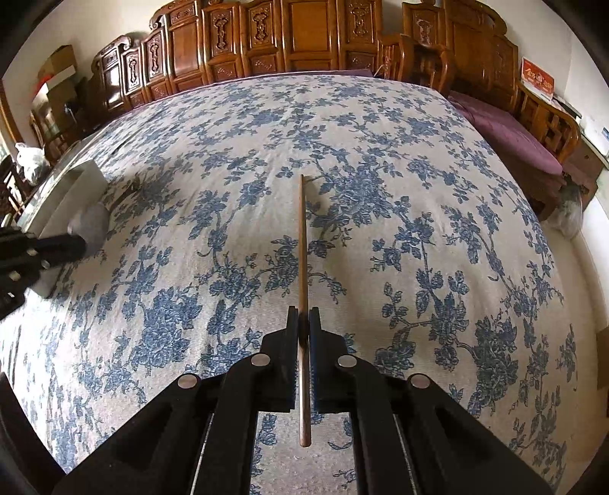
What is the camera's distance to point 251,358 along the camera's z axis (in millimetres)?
78

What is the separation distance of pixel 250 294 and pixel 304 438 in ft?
0.31

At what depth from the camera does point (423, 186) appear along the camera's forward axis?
19.6 centimetres

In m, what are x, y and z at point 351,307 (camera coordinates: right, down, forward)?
(0.029, 0.031, 0.139)

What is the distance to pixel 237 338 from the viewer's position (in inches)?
5.23

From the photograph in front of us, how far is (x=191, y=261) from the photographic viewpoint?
16.7 cm

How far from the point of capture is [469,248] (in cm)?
15.6

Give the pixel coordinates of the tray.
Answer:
(72, 190)

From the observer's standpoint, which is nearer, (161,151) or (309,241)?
(309,241)

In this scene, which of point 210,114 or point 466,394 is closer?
point 466,394

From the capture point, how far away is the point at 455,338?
0.394 feet

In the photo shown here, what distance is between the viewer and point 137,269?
167mm

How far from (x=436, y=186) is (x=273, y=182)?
15.9cm

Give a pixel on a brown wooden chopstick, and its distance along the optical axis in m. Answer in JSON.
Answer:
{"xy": [303, 243], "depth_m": 0.158}

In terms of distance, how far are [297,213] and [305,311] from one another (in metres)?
0.09

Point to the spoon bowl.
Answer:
(93,225)

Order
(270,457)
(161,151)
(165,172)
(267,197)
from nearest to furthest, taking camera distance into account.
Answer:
(270,457) → (267,197) → (165,172) → (161,151)

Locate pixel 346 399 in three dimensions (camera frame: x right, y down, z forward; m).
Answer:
(0.014, 0.046, 0.064)

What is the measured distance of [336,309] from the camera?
13.9cm

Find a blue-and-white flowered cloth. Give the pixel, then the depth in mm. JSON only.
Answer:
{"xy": [380, 266], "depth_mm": 153}

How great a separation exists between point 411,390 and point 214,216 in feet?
0.62
